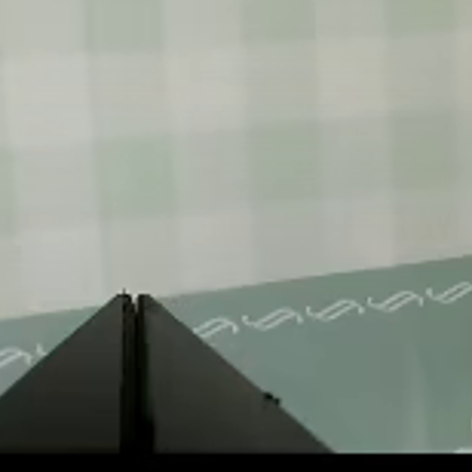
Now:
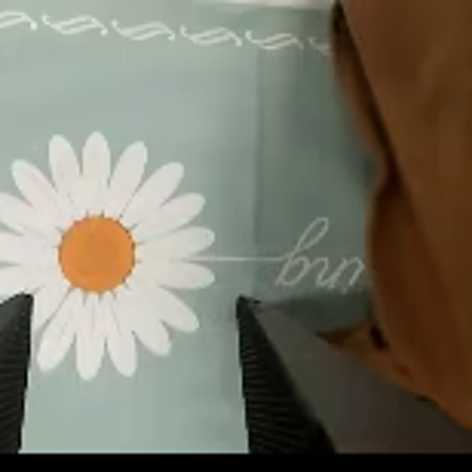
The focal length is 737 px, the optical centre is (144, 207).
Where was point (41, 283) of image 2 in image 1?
out of view
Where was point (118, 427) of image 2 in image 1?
out of view
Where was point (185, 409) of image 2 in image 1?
out of view
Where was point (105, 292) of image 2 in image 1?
out of view
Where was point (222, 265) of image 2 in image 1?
out of view
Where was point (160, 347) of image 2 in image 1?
out of view
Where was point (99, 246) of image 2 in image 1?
out of view
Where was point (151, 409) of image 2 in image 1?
out of view
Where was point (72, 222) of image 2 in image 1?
out of view
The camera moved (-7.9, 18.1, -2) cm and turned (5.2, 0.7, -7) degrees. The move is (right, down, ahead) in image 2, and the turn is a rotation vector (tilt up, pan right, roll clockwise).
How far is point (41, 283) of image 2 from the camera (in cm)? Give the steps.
Match in image 1: out of view, so can't triangulate
Depth by eye ≈ 35.8 cm
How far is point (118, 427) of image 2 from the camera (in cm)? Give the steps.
Match in image 1: out of view, so can't triangulate
Depth by eye ≈ 36.6 cm
